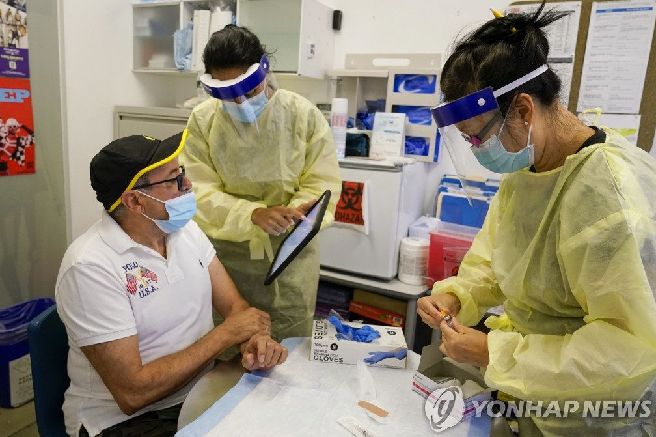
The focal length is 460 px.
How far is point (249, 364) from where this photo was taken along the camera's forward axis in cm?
122

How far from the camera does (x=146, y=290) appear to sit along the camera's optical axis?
1.26 metres

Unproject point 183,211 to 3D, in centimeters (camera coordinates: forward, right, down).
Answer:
(135, -42, -2)

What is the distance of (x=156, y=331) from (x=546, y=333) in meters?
1.00

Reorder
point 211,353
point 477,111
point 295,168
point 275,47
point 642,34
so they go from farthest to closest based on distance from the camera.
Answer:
point 275,47 > point 642,34 > point 295,168 > point 211,353 > point 477,111

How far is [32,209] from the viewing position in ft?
8.68

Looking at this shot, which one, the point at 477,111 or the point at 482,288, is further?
the point at 482,288

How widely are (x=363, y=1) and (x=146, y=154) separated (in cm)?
197

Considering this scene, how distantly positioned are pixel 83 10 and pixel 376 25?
1.76 meters

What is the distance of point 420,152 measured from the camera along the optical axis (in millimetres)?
2559

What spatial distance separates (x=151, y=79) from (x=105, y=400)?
2.65 m

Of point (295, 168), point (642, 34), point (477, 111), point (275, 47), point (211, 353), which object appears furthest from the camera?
point (275, 47)

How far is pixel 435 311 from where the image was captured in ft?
3.98

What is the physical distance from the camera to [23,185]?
2584 mm

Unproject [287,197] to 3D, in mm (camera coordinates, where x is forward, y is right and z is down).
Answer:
(1793, -156, -81)

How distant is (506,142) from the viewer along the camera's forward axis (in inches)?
39.7

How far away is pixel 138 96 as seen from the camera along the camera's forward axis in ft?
10.7

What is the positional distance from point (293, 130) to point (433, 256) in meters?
1.01

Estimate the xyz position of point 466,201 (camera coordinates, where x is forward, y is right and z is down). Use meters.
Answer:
(2.33, 0.70, -0.09)

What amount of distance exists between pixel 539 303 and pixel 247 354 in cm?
74

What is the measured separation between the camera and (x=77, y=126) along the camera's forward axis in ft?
9.32

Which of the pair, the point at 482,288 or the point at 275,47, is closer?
the point at 482,288
